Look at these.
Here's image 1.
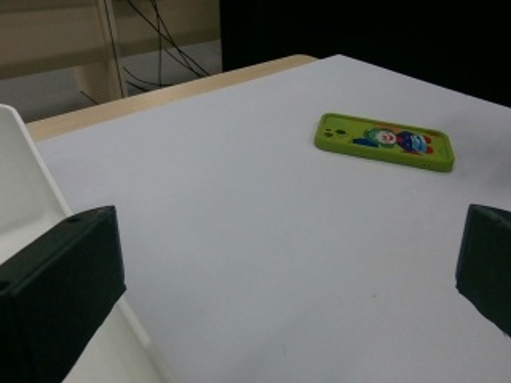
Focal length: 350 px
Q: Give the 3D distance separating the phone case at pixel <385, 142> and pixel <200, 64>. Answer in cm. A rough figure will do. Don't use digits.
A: Two hundred fifteen centimetres.
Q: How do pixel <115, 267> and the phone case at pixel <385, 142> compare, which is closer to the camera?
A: Pixel <115, 267>.
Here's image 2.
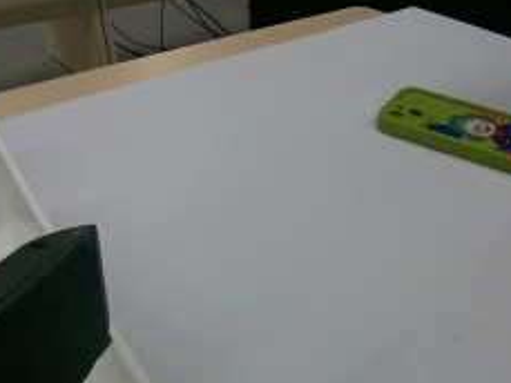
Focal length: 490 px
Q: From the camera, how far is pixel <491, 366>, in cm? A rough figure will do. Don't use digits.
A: Twenty-two centimetres.
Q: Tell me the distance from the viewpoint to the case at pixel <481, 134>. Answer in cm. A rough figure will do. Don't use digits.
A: Thirty-seven centimetres.
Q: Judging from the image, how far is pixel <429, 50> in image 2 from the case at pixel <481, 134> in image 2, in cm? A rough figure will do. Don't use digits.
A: Twenty-one centimetres.
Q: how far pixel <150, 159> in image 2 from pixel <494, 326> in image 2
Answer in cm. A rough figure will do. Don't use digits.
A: Twenty-five centimetres.
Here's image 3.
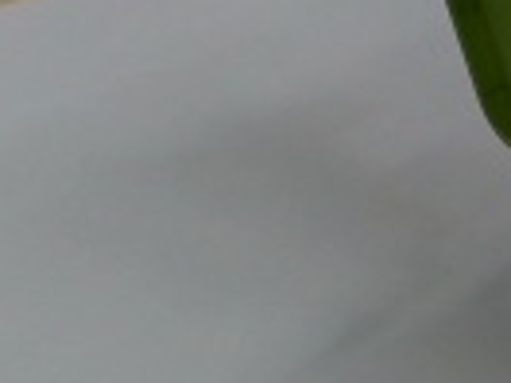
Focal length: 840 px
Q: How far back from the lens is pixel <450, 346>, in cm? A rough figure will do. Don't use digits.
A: Thirty-one centimetres.
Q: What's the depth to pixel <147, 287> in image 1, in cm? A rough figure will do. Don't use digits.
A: Twenty-four centimetres.
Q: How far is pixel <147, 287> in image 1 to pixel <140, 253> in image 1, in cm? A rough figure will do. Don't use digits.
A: Three centimetres.
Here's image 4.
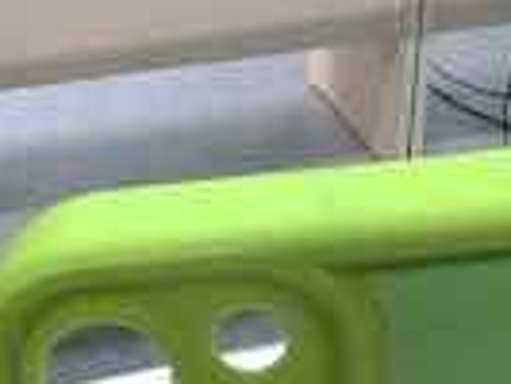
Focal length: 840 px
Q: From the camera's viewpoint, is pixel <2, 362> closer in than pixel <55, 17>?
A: Yes.
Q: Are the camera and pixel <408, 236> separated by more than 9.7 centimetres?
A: No.
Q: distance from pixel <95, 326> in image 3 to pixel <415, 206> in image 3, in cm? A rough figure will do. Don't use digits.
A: Sixteen centimetres.
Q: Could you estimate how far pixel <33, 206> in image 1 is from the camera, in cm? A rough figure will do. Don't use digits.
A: Twenty-eight centimetres.
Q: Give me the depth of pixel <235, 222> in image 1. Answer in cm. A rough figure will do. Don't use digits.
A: Twenty-nine centimetres.
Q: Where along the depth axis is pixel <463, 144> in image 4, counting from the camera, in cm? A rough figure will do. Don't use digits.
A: One hundred ninety-two centimetres.
